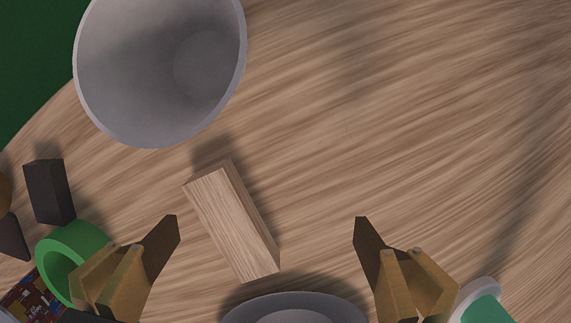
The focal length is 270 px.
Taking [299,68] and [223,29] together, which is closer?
[223,29]

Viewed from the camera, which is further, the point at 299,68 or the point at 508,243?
the point at 508,243

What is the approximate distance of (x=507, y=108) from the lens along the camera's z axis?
21.5cm

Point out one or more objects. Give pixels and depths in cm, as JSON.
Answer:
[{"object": "can", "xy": [30, 302], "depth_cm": 18.2}, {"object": "box", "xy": [49, 192], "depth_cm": 20.1}, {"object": "block", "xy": [233, 221], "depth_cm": 20.5}, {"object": "cup", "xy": [158, 66], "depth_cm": 17.7}]

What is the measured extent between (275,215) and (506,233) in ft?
0.946

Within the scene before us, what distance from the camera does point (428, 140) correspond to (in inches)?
8.77

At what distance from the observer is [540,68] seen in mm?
203

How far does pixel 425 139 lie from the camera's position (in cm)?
22.2

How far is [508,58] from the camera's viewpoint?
0.662 ft

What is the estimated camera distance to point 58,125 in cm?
20.9

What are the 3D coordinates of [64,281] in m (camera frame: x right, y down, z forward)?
(-0.258, 0.141, 0.226)

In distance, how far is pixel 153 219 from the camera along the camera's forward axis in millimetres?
237

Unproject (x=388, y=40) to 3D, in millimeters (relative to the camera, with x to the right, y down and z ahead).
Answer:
(84, -100, 200)

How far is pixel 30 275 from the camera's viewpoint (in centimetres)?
21.2

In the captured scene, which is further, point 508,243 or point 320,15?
point 508,243

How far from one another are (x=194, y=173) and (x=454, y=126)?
0.238 m

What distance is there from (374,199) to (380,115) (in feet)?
0.246

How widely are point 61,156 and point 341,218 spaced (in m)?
0.288
